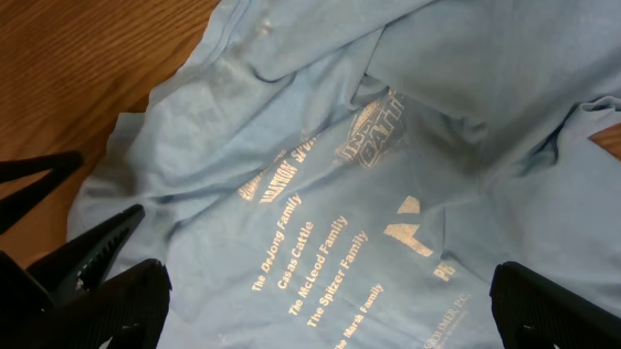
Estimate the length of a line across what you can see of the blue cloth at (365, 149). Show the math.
Physical size ≈ 38.3 cm
Edge pixels: (107, 149), (601, 149)
Size in the image = 601 − 107 = 494 px
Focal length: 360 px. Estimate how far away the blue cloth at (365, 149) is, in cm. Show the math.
Depth = focal length × physical size / size in the image = 360 × 38.3 / 494 = 27.9 cm
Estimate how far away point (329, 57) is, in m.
0.250
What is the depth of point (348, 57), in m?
0.247
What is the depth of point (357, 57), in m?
0.245
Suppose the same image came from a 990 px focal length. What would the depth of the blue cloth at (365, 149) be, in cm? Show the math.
Depth = focal length × physical size / size in the image = 990 × 38.3 / 494 = 76.8 cm
